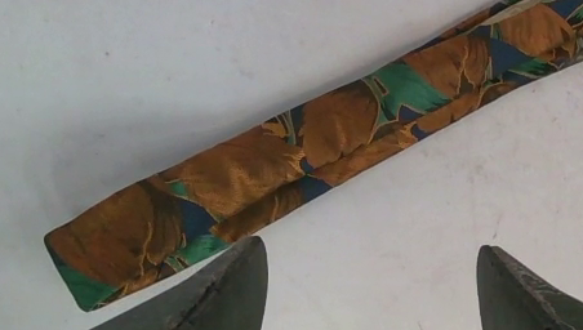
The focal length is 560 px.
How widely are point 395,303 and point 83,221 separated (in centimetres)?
14.6

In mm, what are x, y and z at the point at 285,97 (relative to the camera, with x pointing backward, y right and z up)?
(-273, -2, 32)

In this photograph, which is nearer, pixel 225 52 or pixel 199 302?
pixel 199 302

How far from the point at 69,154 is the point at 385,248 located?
0.151 meters

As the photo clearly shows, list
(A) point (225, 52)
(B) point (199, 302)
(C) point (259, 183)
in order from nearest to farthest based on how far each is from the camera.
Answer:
(B) point (199, 302), (C) point (259, 183), (A) point (225, 52)

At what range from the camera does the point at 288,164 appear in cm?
25.3

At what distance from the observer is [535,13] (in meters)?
0.274

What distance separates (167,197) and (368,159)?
3.69 inches

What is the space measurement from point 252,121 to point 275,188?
38 millimetres

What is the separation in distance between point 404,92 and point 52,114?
0.519 ft

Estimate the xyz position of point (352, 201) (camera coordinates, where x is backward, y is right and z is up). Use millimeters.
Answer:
(-272, 31, -18)

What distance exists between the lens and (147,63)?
26.9 cm

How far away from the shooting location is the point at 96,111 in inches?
10.41

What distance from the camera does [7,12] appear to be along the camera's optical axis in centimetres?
26.5

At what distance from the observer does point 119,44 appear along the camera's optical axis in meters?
0.268

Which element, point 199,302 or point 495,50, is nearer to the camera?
point 199,302

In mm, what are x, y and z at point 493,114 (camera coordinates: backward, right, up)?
(-284, 107, 27)

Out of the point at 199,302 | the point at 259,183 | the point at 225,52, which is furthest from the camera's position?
the point at 225,52

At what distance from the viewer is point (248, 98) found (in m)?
0.272

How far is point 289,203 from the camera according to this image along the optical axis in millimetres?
258

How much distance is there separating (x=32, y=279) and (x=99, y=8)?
12.3cm

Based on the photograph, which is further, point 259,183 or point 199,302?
point 259,183

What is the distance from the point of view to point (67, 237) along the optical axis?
22.1 cm
